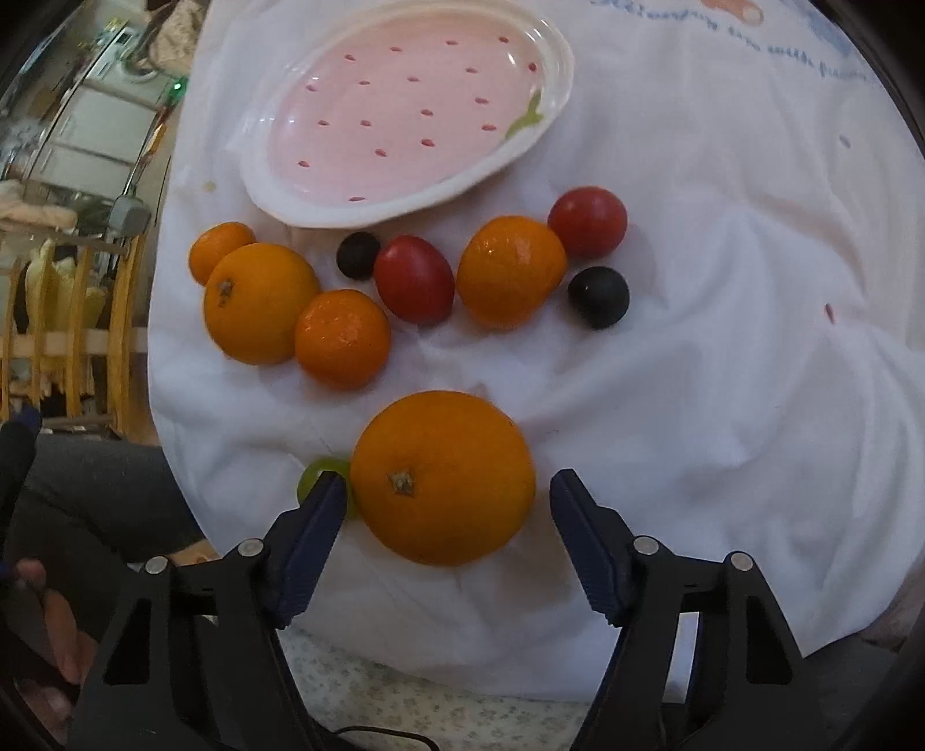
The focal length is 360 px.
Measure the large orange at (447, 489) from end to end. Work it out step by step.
True size ≈ 5.9 cm
Opposite edges: (405, 397), (479, 557)
Apparent size = √((479 − 405)² + (557 − 397)²) = 176 px
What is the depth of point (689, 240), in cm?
11.4
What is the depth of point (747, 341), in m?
0.101
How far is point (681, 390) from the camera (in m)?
0.107
